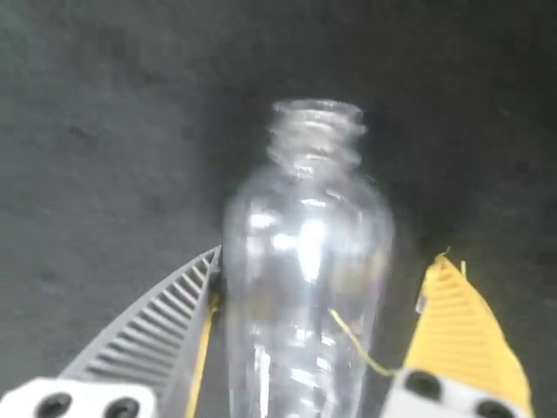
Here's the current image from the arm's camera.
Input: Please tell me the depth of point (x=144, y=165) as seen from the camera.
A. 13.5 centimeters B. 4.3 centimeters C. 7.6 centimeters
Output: A.
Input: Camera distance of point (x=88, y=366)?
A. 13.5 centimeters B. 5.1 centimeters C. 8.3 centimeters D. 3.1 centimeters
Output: C.
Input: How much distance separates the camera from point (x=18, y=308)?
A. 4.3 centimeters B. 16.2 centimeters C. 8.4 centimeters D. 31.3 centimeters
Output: B.
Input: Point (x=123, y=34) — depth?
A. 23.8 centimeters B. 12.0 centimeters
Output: B.
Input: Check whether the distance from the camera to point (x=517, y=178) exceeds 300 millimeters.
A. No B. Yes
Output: A.
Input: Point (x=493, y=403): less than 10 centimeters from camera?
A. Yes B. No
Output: A.
